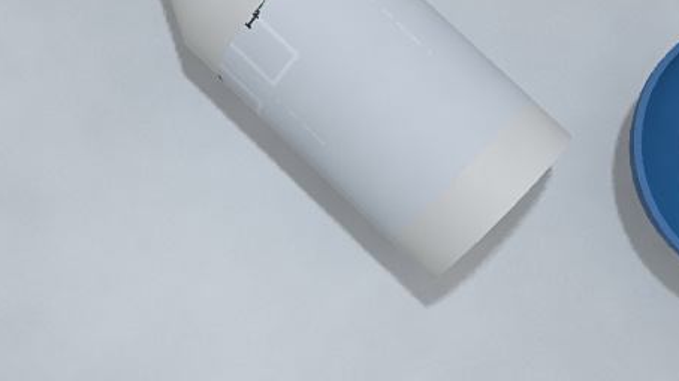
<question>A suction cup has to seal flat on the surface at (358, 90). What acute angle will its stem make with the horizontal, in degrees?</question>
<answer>about 70 degrees</answer>
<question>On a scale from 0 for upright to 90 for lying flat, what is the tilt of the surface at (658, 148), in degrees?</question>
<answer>about 51 degrees</answer>
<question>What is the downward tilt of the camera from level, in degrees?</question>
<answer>about 82 degrees</answer>
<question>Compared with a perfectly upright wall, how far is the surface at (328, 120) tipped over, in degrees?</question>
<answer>about 47 degrees</answer>
